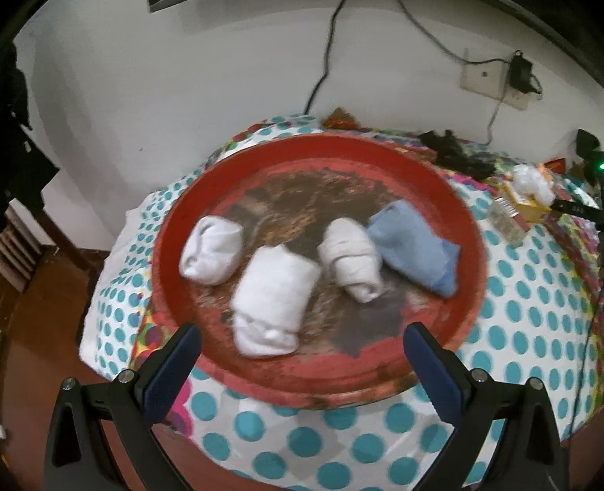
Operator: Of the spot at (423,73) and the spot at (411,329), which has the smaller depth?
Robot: The spot at (411,329).
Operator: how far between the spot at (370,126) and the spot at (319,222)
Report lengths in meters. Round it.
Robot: 0.28m.
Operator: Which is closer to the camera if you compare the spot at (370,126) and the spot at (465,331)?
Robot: The spot at (465,331).
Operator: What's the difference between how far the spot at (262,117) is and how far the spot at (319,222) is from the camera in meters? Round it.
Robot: 0.17m.
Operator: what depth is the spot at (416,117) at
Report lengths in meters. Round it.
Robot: 0.37m.
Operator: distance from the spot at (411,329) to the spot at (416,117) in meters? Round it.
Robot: 0.43m.
